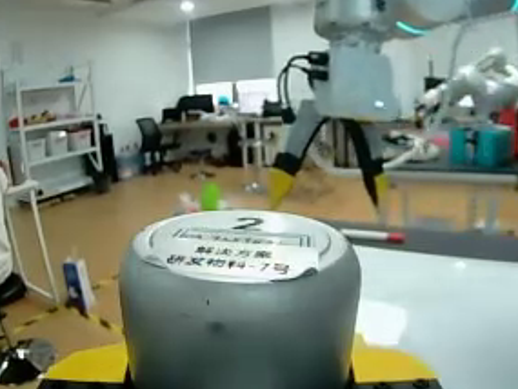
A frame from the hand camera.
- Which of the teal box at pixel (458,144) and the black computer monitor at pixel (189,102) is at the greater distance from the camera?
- The black computer monitor
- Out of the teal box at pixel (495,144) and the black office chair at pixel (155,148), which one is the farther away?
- The black office chair
